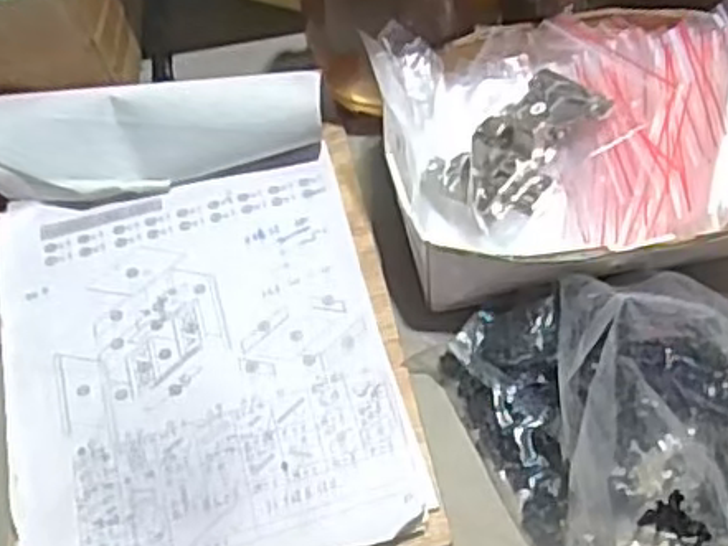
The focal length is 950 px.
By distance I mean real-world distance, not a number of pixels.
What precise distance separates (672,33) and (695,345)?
10.39 inches

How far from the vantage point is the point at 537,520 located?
49.3cm

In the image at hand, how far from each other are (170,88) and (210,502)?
27.2 centimetres

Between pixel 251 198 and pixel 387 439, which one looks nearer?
pixel 387 439

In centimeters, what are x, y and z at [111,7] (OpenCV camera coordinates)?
(-16.1, -17.3, 67.1)

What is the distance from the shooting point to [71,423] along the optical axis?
55.5 centimetres

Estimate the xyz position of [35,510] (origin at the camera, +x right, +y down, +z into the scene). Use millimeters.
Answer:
(-170, 126, 526)

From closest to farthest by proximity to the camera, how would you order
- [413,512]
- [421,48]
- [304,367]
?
[413,512]
[304,367]
[421,48]

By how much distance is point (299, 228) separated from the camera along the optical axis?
0.618m

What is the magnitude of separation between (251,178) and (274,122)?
42 mm

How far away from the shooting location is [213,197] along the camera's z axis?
2.103ft

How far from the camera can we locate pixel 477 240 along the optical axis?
0.596m

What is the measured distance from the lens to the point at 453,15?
64.5 cm

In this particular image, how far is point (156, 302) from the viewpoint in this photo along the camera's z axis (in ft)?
1.956

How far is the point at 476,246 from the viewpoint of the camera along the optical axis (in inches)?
23.41

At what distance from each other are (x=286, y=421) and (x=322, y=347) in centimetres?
5.1

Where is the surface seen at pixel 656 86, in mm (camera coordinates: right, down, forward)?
(186, -120, 592)

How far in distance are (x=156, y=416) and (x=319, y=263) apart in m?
0.133

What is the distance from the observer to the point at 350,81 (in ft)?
2.212

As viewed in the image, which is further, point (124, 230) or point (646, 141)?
point (124, 230)

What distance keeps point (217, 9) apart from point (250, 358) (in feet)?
1.026

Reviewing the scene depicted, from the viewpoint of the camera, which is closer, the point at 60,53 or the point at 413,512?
the point at 413,512

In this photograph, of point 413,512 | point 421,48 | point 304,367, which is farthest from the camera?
point 421,48
